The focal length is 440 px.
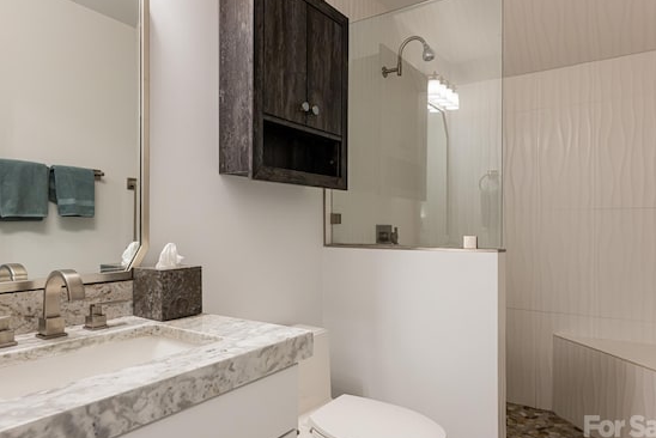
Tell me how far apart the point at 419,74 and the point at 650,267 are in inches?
70.5

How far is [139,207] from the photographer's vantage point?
1.35 meters

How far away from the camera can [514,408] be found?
283 cm

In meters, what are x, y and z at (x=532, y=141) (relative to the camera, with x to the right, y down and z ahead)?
(1.35, -0.51, 2.94)

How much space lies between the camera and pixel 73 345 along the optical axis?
1044 millimetres

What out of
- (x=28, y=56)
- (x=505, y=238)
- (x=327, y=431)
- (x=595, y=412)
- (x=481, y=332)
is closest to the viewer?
(x=28, y=56)

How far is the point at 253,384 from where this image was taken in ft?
3.14

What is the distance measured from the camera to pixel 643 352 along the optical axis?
2424 millimetres

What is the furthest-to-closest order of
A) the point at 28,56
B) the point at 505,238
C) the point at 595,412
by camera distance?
1. the point at 505,238
2. the point at 595,412
3. the point at 28,56

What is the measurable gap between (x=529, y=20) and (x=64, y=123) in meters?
2.54

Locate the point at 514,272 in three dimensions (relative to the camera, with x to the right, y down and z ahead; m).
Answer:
(1.25, 0.36, 2.98)

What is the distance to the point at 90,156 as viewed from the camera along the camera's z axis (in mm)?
1239

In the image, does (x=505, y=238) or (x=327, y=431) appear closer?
(x=327, y=431)

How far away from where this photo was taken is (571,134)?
2.82 meters

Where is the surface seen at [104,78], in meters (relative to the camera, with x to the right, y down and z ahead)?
(-0.64, -0.40, 1.28)

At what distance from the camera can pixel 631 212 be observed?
2.64 m

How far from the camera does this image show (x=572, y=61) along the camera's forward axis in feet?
9.10

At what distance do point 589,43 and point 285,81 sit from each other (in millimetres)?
2008

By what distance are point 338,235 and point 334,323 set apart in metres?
0.45

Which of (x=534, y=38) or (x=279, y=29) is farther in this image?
(x=534, y=38)

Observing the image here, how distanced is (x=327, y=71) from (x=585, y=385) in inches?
89.4

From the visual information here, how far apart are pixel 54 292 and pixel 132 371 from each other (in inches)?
16.3

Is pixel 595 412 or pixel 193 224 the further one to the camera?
pixel 595 412
